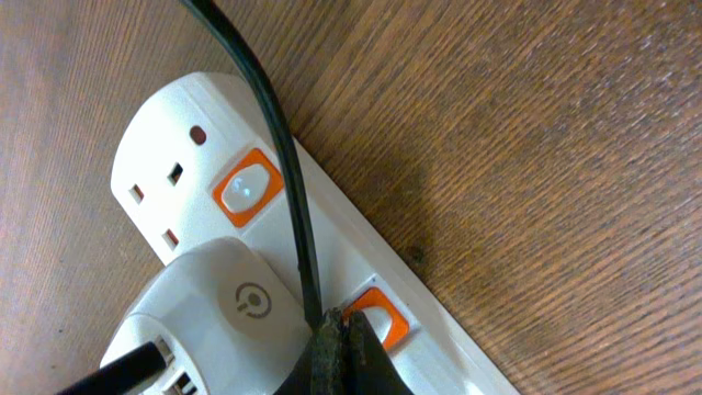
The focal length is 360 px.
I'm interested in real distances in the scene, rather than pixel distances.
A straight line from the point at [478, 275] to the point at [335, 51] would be 8.2 cm long.
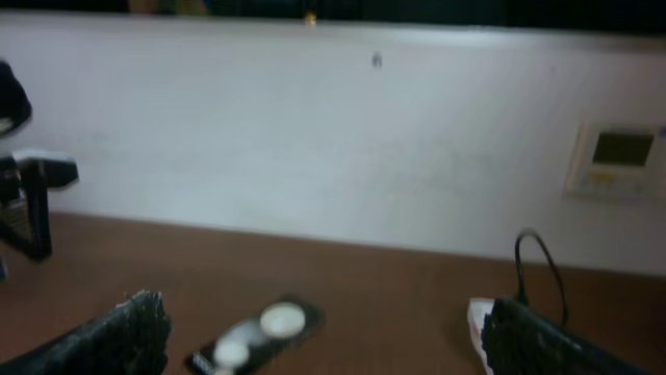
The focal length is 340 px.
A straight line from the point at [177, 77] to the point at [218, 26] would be 11.9 cm long.
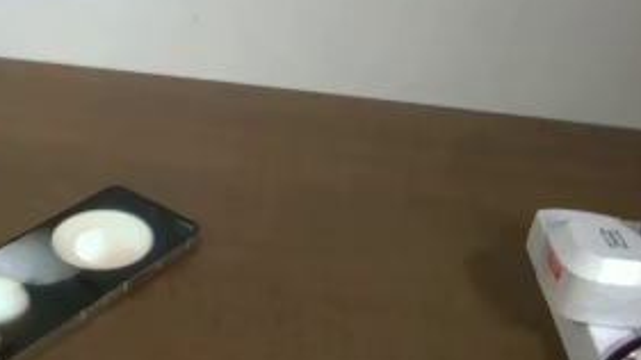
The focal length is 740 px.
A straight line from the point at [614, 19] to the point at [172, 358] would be 44.2 cm long.
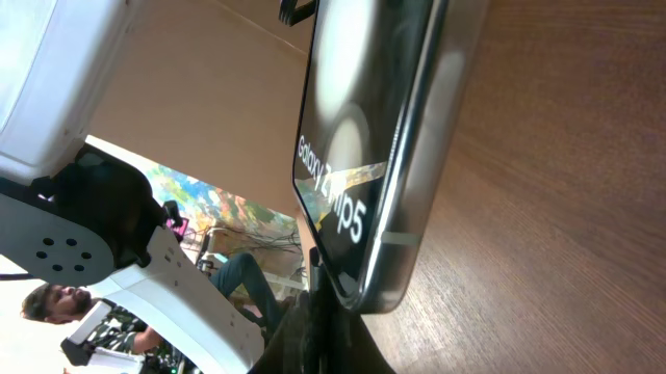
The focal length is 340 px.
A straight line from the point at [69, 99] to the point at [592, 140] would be 39.2 cm long.
